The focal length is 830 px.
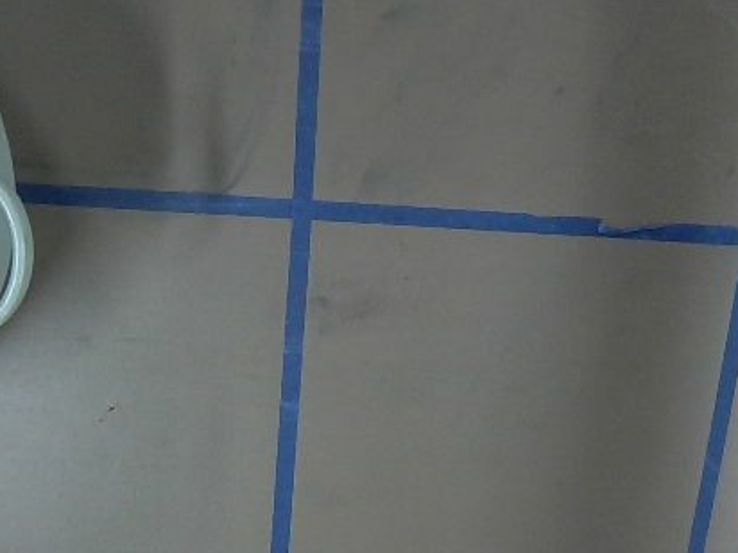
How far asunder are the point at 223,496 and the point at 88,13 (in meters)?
0.252

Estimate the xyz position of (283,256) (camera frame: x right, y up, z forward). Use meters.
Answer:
(-0.043, 0.010, 0.419)

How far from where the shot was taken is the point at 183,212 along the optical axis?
1.347ft

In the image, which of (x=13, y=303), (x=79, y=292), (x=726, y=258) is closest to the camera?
(x=13, y=303)

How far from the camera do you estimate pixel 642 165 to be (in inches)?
16.90

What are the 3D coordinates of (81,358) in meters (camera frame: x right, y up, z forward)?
(-0.147, -0.042, 0.418)

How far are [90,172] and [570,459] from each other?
0.294 m

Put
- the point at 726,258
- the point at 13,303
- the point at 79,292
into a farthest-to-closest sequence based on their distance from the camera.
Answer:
1. the point at 726,258
2. the point at 79,292
3. the point at 13,303

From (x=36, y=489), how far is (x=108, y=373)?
0.248 ft

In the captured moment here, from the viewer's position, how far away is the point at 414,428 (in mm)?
442

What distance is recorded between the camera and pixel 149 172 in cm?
40.6

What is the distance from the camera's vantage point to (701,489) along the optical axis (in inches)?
18.31

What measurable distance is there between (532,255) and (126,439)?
0.764ft

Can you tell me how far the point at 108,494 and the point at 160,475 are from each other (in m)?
0.030

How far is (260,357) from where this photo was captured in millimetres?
427

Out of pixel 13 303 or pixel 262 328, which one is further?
pixel 262 328

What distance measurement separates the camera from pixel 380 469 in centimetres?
44.4

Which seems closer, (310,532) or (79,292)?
(79,292)

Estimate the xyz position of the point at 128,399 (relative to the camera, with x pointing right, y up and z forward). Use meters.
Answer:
(-0.125, -0.064, 0.424)

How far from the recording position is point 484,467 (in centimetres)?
45.0

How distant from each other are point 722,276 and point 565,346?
9.1 cm

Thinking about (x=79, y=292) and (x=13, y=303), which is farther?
(x=79, y=292)

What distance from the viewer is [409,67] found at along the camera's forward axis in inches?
16.13
